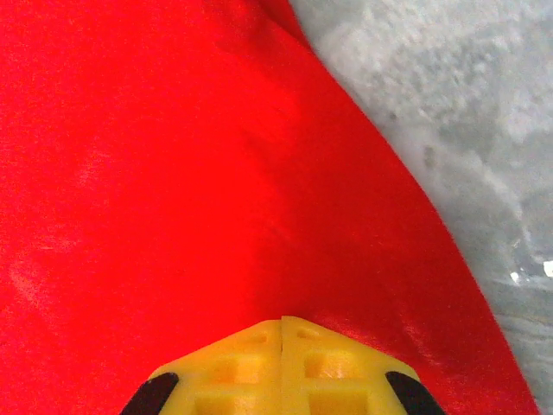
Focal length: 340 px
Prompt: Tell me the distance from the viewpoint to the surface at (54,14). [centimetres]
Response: 10.1

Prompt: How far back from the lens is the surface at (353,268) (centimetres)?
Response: 8.8

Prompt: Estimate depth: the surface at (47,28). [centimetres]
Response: 10.3

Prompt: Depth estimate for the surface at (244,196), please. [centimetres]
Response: 9.4

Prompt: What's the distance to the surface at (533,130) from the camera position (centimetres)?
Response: 7.1

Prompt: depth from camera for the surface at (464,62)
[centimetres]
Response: 7.2

